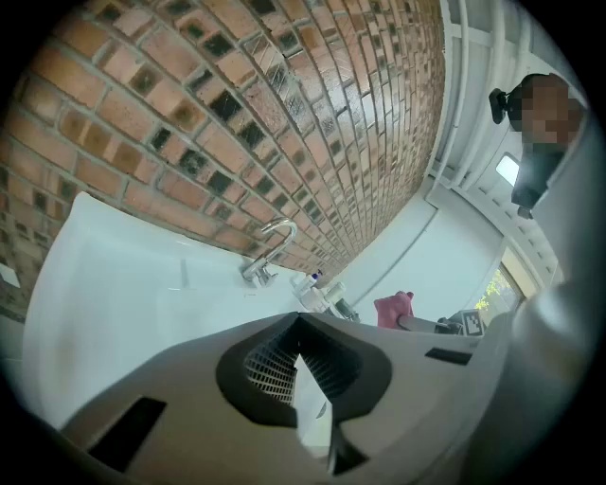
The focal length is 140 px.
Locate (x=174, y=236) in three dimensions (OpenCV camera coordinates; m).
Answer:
(-0.310, -0.007, 0.285)

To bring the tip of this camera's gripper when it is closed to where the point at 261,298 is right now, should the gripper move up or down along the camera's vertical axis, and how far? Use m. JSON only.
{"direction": "down", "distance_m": 0.171}

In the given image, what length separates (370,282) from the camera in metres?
1.513

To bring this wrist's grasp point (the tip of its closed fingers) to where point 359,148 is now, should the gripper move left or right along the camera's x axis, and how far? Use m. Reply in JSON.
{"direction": "right", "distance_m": 0.211}

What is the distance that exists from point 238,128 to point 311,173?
0.818ft

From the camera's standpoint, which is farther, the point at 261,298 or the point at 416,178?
the point at 416,178

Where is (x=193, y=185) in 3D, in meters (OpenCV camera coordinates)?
(-0.228, -0.115, 0.252)

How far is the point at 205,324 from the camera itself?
0.264m

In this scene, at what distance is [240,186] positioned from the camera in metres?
0.322

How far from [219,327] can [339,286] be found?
0.977m

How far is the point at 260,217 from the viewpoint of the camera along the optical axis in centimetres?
42.9

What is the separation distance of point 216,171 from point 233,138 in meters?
0.079

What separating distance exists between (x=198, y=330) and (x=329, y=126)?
0.603 meters

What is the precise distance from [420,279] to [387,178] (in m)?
1.271

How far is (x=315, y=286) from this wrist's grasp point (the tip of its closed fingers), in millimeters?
1387

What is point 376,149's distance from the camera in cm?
50.9

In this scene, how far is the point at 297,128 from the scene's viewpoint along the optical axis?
29.6 cm

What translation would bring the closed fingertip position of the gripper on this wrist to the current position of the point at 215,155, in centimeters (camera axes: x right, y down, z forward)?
(-18.1, -22.4, 13.2)

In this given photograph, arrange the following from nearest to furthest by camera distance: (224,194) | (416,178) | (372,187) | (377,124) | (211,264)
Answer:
(224,194) → (211,264) → (377,124) → (372,187) → (416,178)

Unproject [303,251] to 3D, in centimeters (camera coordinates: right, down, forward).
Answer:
(1.7, 6.6, 74.5)

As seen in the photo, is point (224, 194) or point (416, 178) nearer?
point (224, 194)

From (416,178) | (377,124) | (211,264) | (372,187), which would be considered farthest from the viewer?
(416,178)

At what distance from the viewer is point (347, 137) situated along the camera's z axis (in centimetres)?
39.2

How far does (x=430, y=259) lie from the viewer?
1.292 meters

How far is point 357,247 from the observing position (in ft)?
4.504

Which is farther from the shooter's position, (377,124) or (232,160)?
(377,124)

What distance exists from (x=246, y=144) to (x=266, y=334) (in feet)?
1.100
